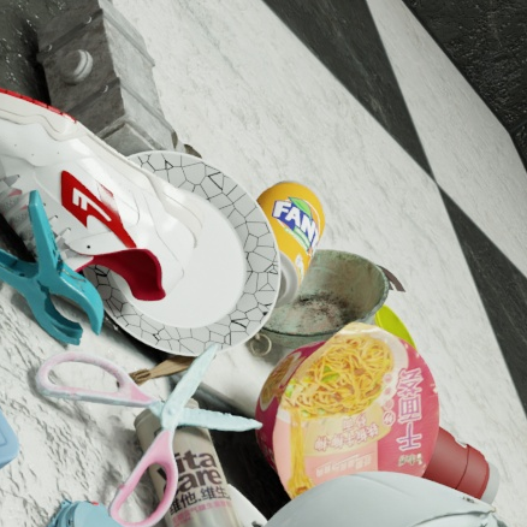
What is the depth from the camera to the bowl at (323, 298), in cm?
115.3
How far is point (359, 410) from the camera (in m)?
0.971
